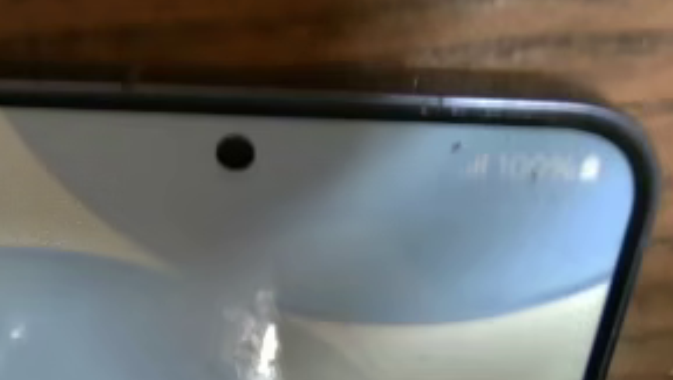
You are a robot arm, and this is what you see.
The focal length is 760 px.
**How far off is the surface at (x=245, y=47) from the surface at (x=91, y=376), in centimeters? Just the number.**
3.9

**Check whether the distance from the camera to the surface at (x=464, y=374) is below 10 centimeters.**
yes

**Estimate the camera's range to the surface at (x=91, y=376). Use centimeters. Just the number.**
8.0

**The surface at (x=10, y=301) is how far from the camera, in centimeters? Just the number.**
7.6

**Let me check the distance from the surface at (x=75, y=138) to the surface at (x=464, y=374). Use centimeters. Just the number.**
4.8

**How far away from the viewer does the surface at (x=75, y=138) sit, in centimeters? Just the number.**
7.0

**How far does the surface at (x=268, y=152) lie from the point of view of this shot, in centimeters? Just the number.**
7.2

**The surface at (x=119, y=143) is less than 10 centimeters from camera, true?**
yes

